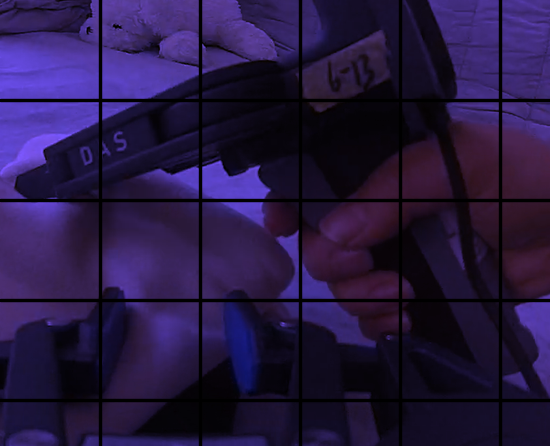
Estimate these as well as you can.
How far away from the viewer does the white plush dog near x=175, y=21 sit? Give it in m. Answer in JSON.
{"result_m": 0.717}
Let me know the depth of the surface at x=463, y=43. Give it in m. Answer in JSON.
{"result_m": 0.769}
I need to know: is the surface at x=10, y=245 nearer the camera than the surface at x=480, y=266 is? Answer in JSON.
{"result": true}
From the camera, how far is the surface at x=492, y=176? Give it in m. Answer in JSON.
{"result_m": 0.150}
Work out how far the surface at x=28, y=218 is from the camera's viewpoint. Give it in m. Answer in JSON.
{"result_m": 0.143}
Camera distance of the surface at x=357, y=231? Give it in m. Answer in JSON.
{"result_m": 0.155}
